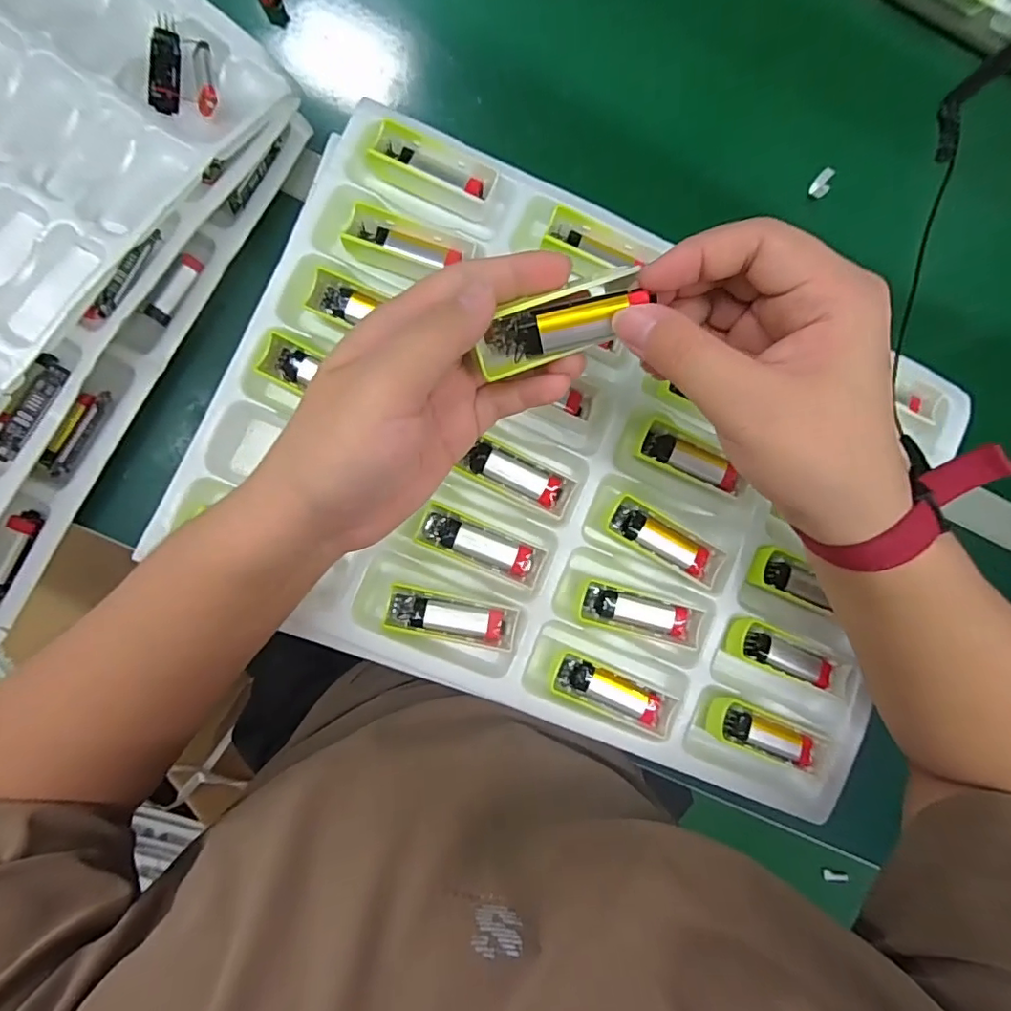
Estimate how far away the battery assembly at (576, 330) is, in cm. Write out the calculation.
Endpoints: (485, 333), (655, 301)
Physical size ~ 7.2 cm
Size in pixels = sqrt((655 - 485)**2 + (333 - 301)**2) = 173 px
Focal length ~ 550 px
Distance from the camera = focal length * physical size / size in pixels = 550 * 7.2 / 173 = 22.9 cm
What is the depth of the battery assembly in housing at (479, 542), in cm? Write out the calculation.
Endpoints: (422, 521), (538, 571)
Physical size ~ 7.8 cm
Size in pixels = sqrt((538 - 422)**2 + (571 - 521)**2) = 126 px
Distance from the camera = focal length * physical size / size in pixels = 550 * 7.8 / 126 = 34.0 cm
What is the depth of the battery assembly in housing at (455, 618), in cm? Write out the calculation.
Endpoints: (388, 606), (510, 630)
Physical size ~ 7.6 cm
Size in pixels = sqrt((510 - 388)**2 + (630 - 606)**2) = 124 px
Distance from the camera = focal length * physical size / size in pixels = 550 * 7.6 / 124 = 33.7 cm
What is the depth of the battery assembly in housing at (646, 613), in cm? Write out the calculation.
Endpoints: (582, 598), (697, 629)
Physical size ~ 7.6 cm
Size in pixels = sqrt((697 - 582)**2 + (629 - 598)**2) = 119 px
Distance from the camera = focal length * physical size / size in pixels = 550 * 7.6 / 119 = 35.1 cm
